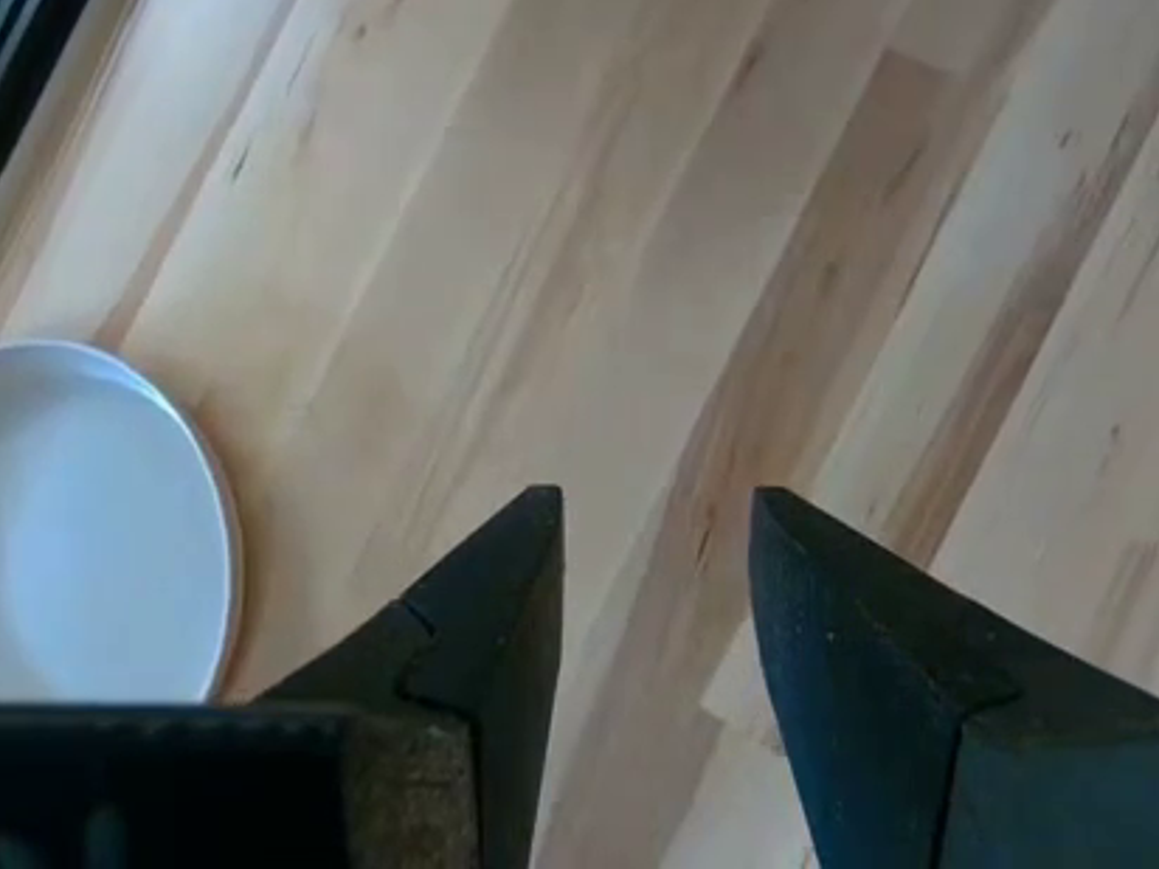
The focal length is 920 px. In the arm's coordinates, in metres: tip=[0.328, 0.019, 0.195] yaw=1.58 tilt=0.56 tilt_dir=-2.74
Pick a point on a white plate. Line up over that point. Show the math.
White plate: pixel (32, 535)
Where the gripper would land: (762, 526)
Error right in the image ≈ -0.292 m
Error up in the image ≈ -0.005 m
Image right, in the arm's axes = (cos(yaw), sin(yaw)) = (cos(1.58), sin(1.58)) = (-0.009, 1.000)
Image up, in the arm's axes = (-sin(yaw), cos(yaw)) = (-1.000, -0.009)
Move = error right × image right + error up × image up = -0.292 × (-0.009, 1.000) + (-0.005) × (-1.000, -0.009) = (0.008, -0.292) m
Target = tip + move = (0.328, 0.019) + (0.008, -0.292) = (0.336, -0.273) m
Distance to move = √(0.008² + (-0.292)²) = 0.292 m
Already lined up (within 0.02 m)? 0.292 ≥ 0.02, so no
